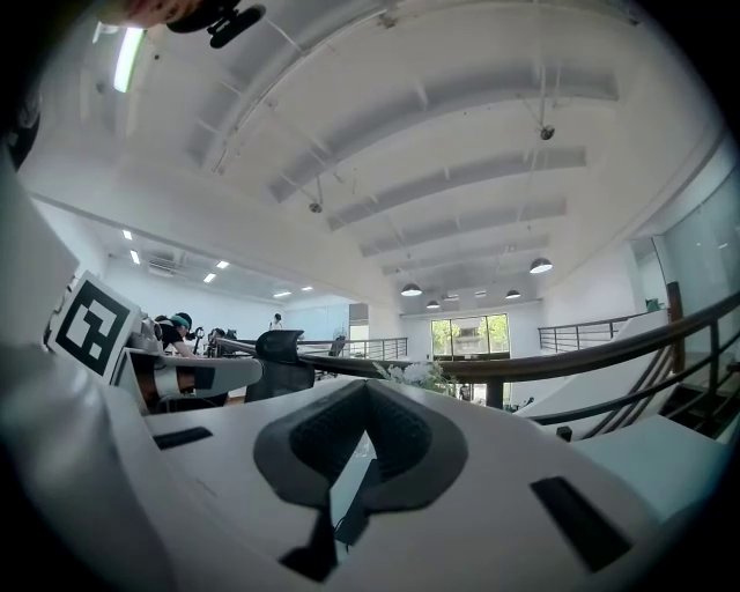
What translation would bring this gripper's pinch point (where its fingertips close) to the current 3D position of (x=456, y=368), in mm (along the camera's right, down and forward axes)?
(306, 205, 436)

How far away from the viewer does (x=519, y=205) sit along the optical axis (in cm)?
282.6

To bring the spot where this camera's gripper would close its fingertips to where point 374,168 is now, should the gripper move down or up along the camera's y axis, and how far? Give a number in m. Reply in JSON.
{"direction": "up", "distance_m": 2.167}

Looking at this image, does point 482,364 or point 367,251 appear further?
point 367,251

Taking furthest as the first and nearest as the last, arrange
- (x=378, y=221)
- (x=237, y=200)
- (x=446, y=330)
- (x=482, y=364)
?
(x=446, y=330)
(x=378, y=221)
(x=237, y=200)
(x=482, y=364)

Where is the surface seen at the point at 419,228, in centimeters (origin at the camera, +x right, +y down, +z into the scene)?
(125.0, -167.1, 419.1)

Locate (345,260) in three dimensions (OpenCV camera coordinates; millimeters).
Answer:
(-683, -919, 4726)

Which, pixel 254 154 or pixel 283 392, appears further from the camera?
pixel 254 154

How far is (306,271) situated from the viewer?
149.17 inches

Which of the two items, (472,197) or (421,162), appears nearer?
(421,162)

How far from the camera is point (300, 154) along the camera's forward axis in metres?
2.149

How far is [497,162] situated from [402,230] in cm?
260.5

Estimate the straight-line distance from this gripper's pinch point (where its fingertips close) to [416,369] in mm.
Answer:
364

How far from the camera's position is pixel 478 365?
515 mm

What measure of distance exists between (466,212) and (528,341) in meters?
5.232

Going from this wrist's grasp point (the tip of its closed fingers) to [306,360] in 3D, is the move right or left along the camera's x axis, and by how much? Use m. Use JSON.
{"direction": "left", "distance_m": 0.284}

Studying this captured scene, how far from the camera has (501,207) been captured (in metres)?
3.060

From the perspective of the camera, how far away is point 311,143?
6.554 feet

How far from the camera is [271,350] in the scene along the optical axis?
32.18 inches

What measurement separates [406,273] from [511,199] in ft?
12.063

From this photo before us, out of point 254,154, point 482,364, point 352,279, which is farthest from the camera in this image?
point 352,279

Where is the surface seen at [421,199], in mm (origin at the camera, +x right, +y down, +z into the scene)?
(1033, -1899, 3177)

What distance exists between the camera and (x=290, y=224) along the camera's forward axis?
132.10 inches

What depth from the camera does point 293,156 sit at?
2.169 meters

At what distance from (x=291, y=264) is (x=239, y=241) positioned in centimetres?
113.8

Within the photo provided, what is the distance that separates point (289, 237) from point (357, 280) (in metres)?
2.352

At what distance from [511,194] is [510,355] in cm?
544.9
